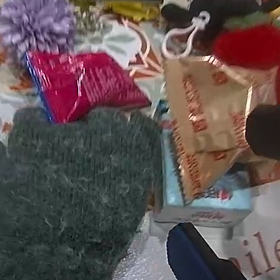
- Where along the depth axis is pixel column 226, row 11, counting from the camera?
- 0.228 m
- Calculate the distance from pixel column 67, row 170 to the dark green knit glove at column 55, row 199.
- 0.017 m
- I wonder if the dark green knit glove at column 55, row 199 is further away from the camera than pixel column 150, row 55. (Y/N)
- N
- I'm trying to figure out how much farther back pixel column 80, row 13 is than pixel column 67, row 170. Any idea?
- 0.139 m
- Can you tell how far pixel column 132, row 195 is from the camera?
- 0.147 m
